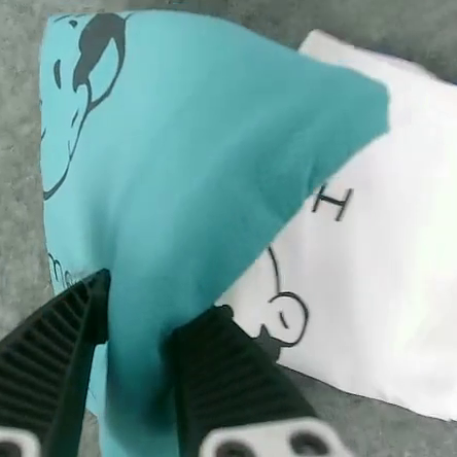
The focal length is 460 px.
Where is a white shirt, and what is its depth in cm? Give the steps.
Position in the image: (384, 272)
Edges: (339, 389), (440, 80)
Size in pixels = sqrt((440 - 339)^2 + (389 - 80)^2) = 325 px
True size: about 16.6 cm
Depth = focal length * true size / size in pixels = 460 * 16.6 / 325 = 23.5 cm
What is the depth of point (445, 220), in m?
0.22
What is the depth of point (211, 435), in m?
0.07
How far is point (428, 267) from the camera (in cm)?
22.0
